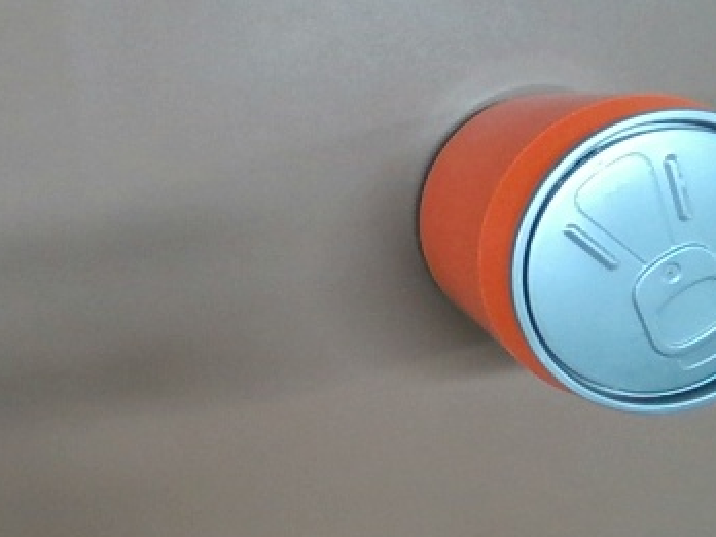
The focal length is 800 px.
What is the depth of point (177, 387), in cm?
65.8
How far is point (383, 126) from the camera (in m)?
0.609
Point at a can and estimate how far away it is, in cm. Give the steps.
Pixel: (628, 237)
Edge pixels: (616, 407), (623, 94)
Apparent size = sqrt((623 - 616)^2 + (407 - 94)^2) = 313 px
Real size ≈ 17.1 cm
Distance = focal length * real size / apparent size = 800 * 17.1 / 313 = 43.7 cm
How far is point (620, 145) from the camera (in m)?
0.408
